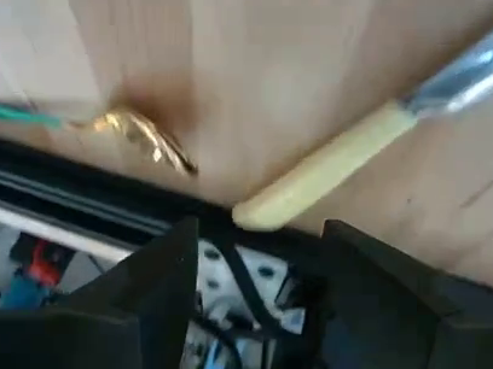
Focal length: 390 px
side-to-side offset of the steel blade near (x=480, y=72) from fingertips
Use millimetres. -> 63 millimetres right
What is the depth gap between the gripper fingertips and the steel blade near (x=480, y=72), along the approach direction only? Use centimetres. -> around 1.8 centimetres
